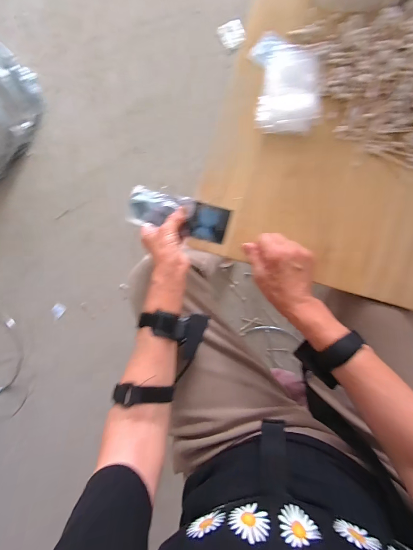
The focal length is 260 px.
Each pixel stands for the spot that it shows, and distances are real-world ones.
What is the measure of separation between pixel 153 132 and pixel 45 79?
0.478 m

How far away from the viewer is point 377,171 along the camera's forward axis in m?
0.389

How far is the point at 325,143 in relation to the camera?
15.54 inches

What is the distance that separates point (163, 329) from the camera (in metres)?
0.360

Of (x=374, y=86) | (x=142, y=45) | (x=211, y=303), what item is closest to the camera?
(x=374, y=86)

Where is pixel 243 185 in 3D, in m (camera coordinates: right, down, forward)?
(0.061, -0.150, 0.430)

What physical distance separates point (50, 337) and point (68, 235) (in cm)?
42.5

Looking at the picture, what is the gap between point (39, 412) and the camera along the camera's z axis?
1069mm

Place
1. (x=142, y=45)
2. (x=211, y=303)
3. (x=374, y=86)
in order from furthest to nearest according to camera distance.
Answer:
(x=142, y=45)
(x=211, y=303)
(x=374, y=86)

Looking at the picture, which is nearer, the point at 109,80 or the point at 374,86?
the point at 374,86

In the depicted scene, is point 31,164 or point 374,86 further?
point 31,164

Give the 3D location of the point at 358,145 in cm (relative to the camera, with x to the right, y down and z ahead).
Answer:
(23.0, -19.6, 39.2)

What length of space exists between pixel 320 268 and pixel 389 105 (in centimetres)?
25.1

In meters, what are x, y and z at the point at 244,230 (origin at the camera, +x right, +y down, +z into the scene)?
(0.064, -0.074, 0.432)

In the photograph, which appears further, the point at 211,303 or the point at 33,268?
the point at 33,268

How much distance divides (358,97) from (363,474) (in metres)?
0.501

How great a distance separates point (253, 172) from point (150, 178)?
2.405 feet

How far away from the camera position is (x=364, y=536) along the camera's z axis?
22.4cm

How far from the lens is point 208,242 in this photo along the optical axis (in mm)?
439

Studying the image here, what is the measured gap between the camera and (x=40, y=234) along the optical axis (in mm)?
1100

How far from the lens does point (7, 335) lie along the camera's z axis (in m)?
1.096

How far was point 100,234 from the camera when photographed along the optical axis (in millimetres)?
1037

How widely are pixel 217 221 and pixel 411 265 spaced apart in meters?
0.300
